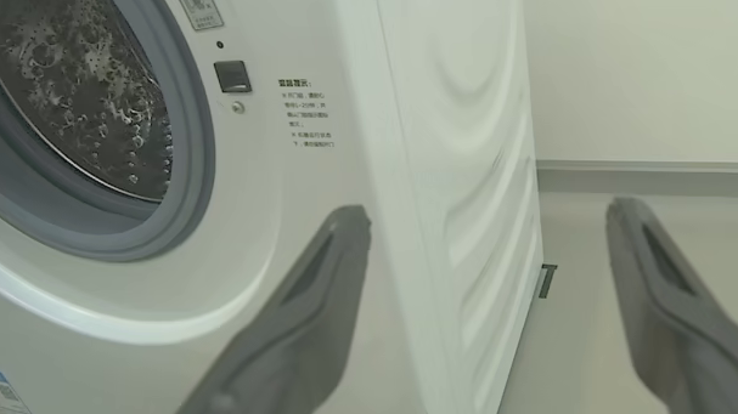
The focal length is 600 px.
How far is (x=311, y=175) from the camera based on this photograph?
41.6 centimetres

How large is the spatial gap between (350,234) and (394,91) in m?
0.32

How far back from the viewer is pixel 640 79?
92.3 centimetres

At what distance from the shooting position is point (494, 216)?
633 mm

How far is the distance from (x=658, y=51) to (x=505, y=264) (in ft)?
1.58

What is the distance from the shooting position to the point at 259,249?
49.7 cm

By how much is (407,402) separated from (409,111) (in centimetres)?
23.9

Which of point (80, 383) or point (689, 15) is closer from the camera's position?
point (80, 383)

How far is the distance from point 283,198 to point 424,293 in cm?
13.6

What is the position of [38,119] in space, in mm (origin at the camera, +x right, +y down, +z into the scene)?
(-332, -92, 680)

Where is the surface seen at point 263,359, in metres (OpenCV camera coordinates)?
(-0.013, 0.020, 0.085)

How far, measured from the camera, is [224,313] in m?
0.55

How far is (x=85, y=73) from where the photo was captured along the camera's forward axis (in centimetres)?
64.9

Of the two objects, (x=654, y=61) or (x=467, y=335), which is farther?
(x=654, y=61)

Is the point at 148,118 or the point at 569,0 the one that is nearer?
the point at 148,118

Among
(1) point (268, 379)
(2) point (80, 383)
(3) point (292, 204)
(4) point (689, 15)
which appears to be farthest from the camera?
(4) point (689, 15)

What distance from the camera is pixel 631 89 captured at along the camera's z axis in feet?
3.07

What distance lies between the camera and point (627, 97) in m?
0.95

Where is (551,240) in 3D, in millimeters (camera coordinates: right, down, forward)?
(306, 60, 990)

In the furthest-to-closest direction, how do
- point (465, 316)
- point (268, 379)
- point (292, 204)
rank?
point (465, 316), point (292, 204), point (268, 379)

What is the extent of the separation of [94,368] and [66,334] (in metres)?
0.04

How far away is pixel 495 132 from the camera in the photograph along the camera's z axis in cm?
62.3

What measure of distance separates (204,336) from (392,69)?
0.30 meters
